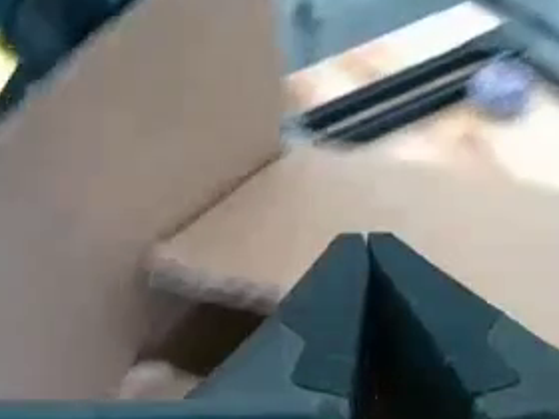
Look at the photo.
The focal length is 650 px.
**Question:** How far away does point x=352, y=334 sit from the point where this was shot?
A: 70 mm
B: 31 mm
C: 47 mm
**Answer:** A

**Question:** What's the distance between point x=426, y=358 and point x=66, y=16?
A: 260 mm
B: 85 mm
C: 179 mm
D: 124 mm
**Answer:** A

**Question:** In this photo, does point x=426, y=358 lie less than 110 mm from the point the shot was taken from?
A: No
B: Yes
**Answer:** B

**Question:** Depth estimate for point x=430, y=326, please.
A: 149 mm
B: 35 mm
C: 17 mm
D: 72 mm
**Answer:** D

**Question:** depth check: point x=408, y=290 vs point x=48, y=18, which is farther
A: point x=48, y=18
B: point x=408, y=290
**Answer:** A

**Question:** Estimate the extra distance from the camera to point x=66, y=16 compared with point x=488, y=324.
A: 114 mm
B: 212 mm
**Answer:** B

**Question:** What's the 3D distance point x=352, y=334 to point x=48, y=18?
A: 120 mm
B: 56 mm
C: 260 mm
**Answer:** C

**Question:** Could you tell me how far apart point x=408, y=290 and point x=430, y=326 really are?
A: 23 mm
B: 10 mm
C: 50 mm
**Answer:** B

